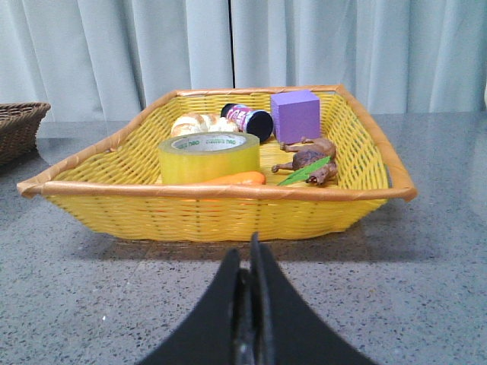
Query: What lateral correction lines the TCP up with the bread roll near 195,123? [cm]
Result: 7 centimeters left.
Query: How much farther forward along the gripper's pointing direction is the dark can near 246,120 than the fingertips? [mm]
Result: 420 millimeters.
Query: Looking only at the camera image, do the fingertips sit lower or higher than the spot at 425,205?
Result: The fingertips are lower in the camera image.
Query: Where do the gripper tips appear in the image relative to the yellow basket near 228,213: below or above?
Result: The gripper tips appear below the yellow basket near 228,213 in the image.
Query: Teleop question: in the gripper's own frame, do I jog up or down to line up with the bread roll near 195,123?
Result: To aim directly at the bread roll near 195,123, the end effector must shift, in its own frame, down.
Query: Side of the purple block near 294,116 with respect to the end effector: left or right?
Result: Right.
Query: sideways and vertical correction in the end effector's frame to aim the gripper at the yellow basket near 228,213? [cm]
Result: 1 centimeter left; 6 centimeters down.
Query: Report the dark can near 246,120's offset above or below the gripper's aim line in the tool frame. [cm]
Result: The up/down move of the end effector in its own frame that lines it up with the dark can near 246,120 is 4 centimeters down.
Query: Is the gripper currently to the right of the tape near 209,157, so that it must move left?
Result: Yep.
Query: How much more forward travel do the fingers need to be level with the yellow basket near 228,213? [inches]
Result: 6 inches.
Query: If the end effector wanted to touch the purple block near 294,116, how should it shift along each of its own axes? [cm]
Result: Move 7 centimeters right, 4 centimeters down and 42 centimeters forward.
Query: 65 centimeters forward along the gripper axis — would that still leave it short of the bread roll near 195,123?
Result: Nope.
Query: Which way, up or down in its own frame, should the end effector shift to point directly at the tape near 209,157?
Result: For pointing at the tape near 209,157, the required vertical shift in the gripper's frame is down.
